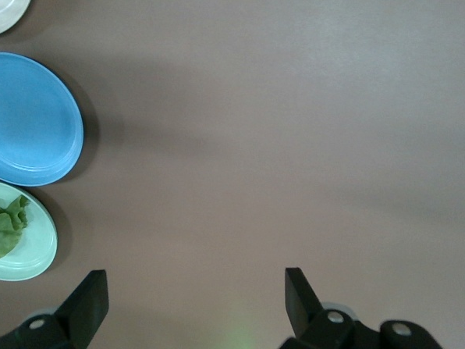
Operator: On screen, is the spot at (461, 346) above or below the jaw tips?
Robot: The spot at (461, 346) appears below the jaw tips in the photo.
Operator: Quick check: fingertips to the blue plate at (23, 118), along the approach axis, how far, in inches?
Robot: 12.0 inches.
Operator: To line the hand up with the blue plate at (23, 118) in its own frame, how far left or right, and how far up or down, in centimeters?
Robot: Go 28.0 centimeters to the left and 9.3 centimeters up.
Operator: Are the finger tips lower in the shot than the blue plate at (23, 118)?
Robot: Yes.
